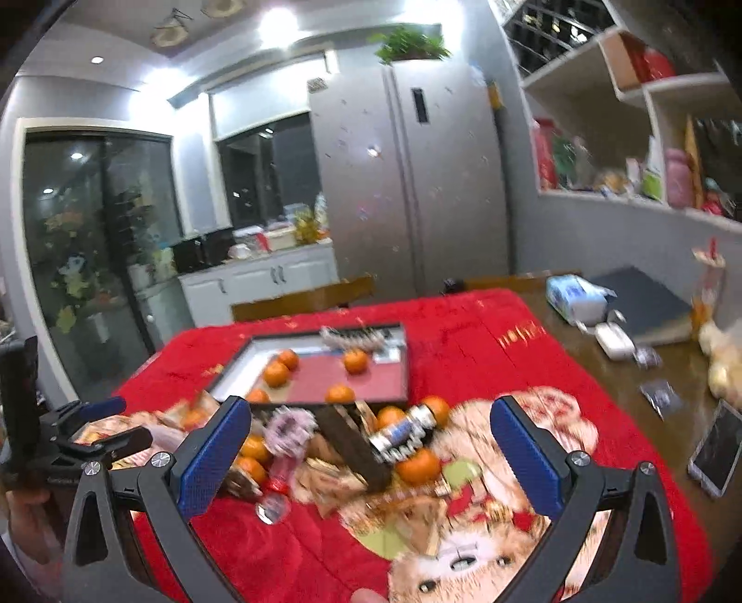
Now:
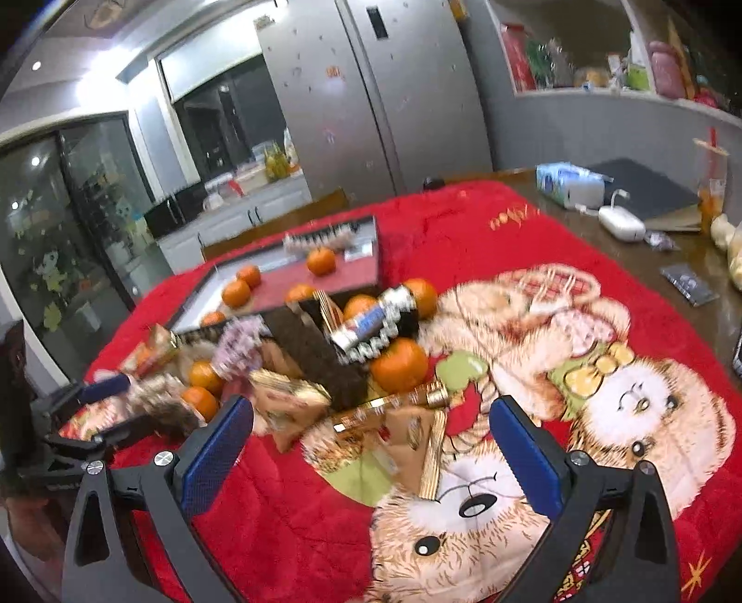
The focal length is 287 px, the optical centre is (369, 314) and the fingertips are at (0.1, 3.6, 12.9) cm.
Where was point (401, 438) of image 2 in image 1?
[418, 517]
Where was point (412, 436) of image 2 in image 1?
[426, 517]
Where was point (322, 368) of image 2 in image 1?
[362, 463]
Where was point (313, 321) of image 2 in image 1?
[356, 425]
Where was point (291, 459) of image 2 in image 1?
[331, 524]
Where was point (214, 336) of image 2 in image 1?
[265, 417]
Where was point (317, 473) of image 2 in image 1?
[351, 535]
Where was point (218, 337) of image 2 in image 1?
[268, 419]
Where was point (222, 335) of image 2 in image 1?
[272, 418]
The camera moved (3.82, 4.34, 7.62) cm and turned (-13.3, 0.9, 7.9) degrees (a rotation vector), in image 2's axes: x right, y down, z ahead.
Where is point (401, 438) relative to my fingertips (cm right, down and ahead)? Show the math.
Same point in image 1: (418, 517)
Lens distortion: too large to triangulate
Estimated depth: about 13.9 cm
Right of the camera: about 1.7 cm
Down from the camera: about 6.4 cm
From the fingertips = (right, down, depth) - fingertips = (1.7, 6.4, 13.9) - (0.1, 3.6, 12.9) = (1.6, 2.8, 1.0) cm
Between the fingers? no
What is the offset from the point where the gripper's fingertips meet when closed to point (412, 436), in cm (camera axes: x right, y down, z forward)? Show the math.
Same point in image 1: (426, 517)
Lens distortion: too large to triangulate
Estimated depth: about 14.2 cm
Right of the camera: about 2.3 cm
Down from the camera: about 6.5 cm
From the fingertips = (right, down, depth) - fingertips = (2.3, 6.5, 14.2) - (0.1, 3.6, 12.9) = (2.2, 2.9, 1.3) cm
Between the fingers? no
